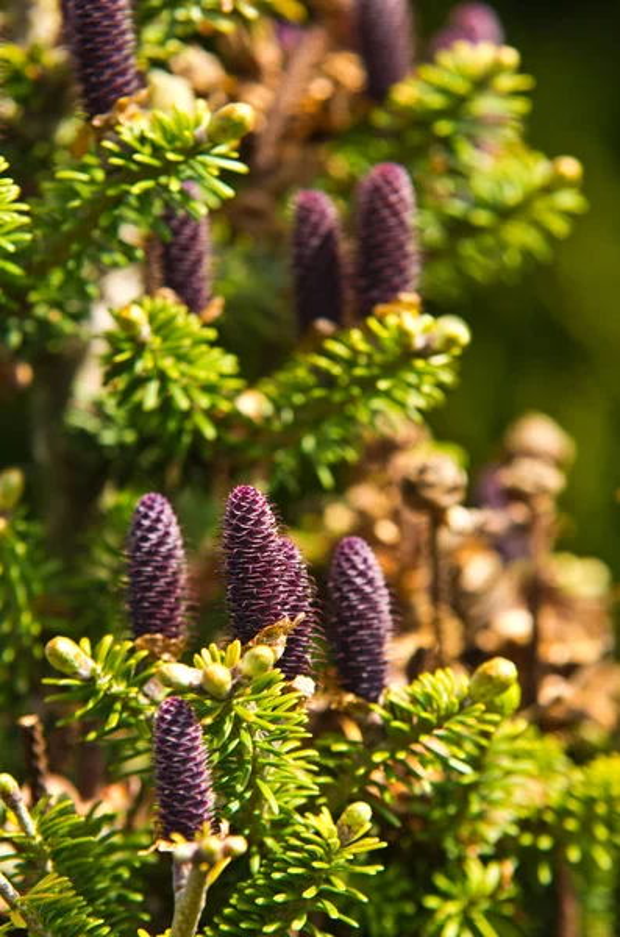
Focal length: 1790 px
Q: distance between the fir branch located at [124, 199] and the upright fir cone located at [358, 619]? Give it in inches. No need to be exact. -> 7 in.
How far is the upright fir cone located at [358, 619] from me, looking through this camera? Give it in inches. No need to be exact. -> 24 in.
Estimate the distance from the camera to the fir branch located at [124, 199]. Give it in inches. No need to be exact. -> 25 in.
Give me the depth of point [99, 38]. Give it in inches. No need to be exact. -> 24 in.
